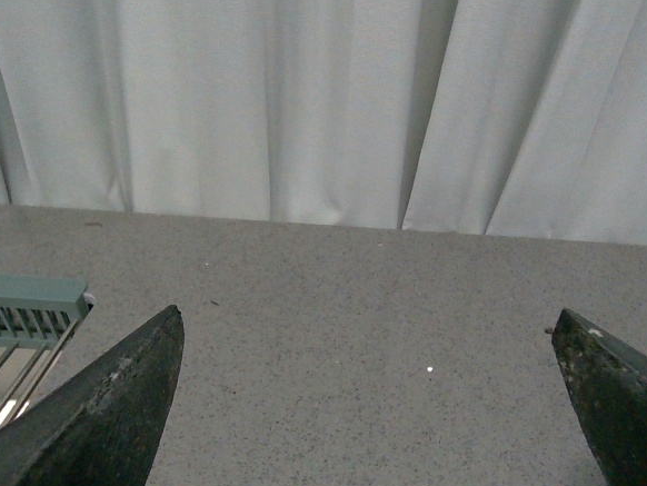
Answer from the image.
camera to the pale green slatted rack at pixel [19, 314] distance pls
Reply in plain English.
It's 470 mm away.

Which is at less depth: the spot at pixel [387, 349] or the spot at pixel [13, 214]? Reply in plain English.
The spot at pixel [387, 349] is closer to the camera.

Estimate the camera's range to the spot at pixel [220, 476]. Reply in plain English.
Looks like 342 mm.

Depth of the spot at pixel [390, 180] from the viewer? Reply in plain English.
624 mm or so.

Work out how far the spot at pixel [490, 258] is from the camera's viewpoint. Reply in plain English.
Depth: 606 mm.

The spot at pixel [320, 60]: less than 900 mm from camera? Return a boolean.
True

How far away from the viewer does the spot at pixel [429, 397] sit? Reply in plain English.
Around 414 mm.

The spot at pixel [429, 397] from the pale green slatted rack at pixel [19, 314], distance? Reply in plain English.
433 mm

